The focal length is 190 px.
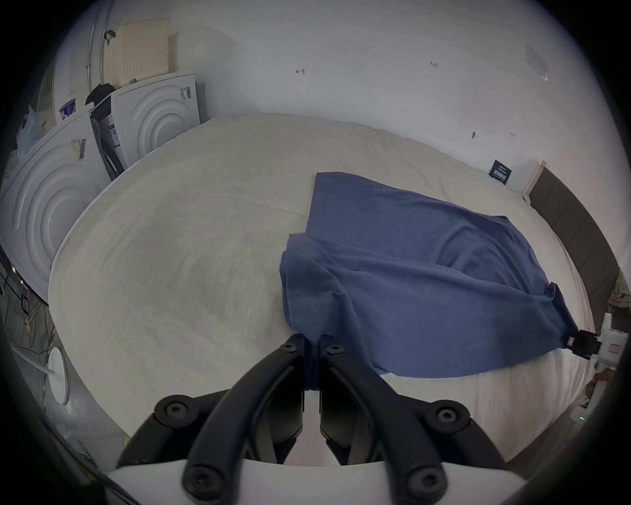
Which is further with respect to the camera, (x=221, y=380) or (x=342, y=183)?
(x=342, y=183)

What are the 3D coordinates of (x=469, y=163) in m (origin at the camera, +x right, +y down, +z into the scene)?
(0.905, -0.529, 0.774)

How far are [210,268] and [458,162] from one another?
107.2cm

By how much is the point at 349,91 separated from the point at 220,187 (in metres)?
0.859

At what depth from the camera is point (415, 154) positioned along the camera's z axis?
56.0cm

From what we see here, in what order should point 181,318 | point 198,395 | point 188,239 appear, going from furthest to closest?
point 188,239 > point 181,318 > point 198,395

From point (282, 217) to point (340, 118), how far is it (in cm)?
87.6

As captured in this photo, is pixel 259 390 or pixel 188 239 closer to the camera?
pixel 259 390

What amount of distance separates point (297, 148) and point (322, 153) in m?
0.070

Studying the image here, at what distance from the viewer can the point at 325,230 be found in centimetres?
24.6

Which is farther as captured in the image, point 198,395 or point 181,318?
point 181,318

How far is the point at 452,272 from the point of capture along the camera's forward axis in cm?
19.6

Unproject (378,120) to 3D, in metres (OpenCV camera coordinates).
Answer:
(0.325, -0.689, 0.776)

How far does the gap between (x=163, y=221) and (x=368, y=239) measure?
1.058 ft

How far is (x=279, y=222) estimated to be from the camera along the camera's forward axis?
256 mm

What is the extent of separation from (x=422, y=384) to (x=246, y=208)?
318mm

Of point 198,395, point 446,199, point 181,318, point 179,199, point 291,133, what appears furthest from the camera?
point 291,133

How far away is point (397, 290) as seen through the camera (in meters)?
0.185

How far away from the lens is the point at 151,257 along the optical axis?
0.198 m

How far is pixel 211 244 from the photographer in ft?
0.728

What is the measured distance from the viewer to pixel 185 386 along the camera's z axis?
0.117 m

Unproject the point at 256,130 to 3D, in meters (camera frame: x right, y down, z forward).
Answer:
(-0.202, -0.420, 0.531)

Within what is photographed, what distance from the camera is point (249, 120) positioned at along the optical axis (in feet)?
2.153
